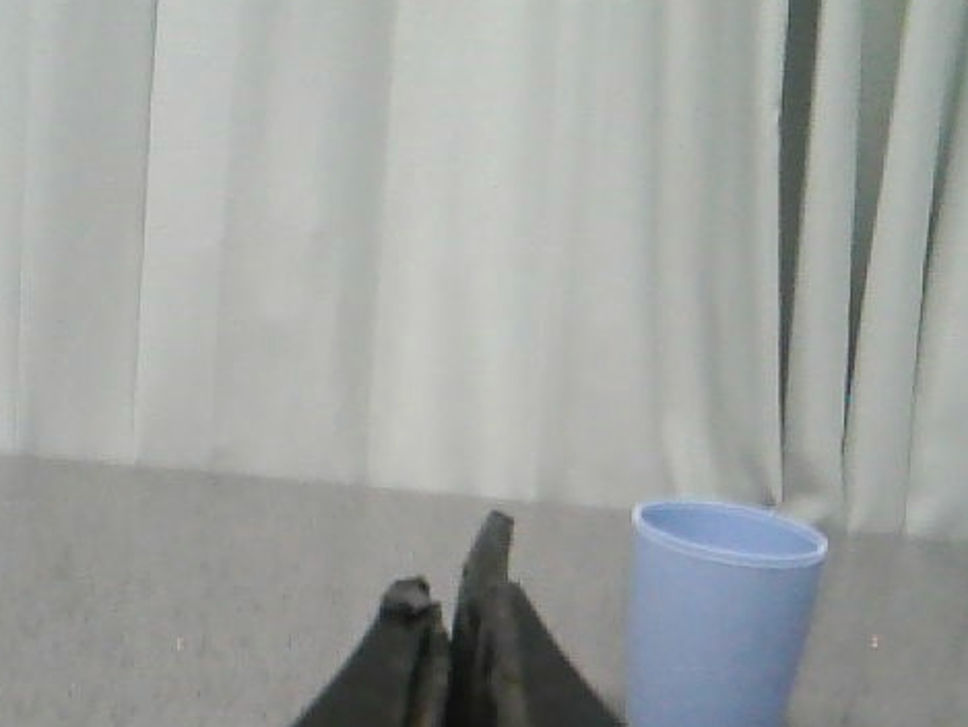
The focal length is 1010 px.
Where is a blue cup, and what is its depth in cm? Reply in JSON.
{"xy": [723, 587], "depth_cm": 38.8}
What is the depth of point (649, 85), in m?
0.76
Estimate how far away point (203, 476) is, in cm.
81.2
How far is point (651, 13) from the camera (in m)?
0.76
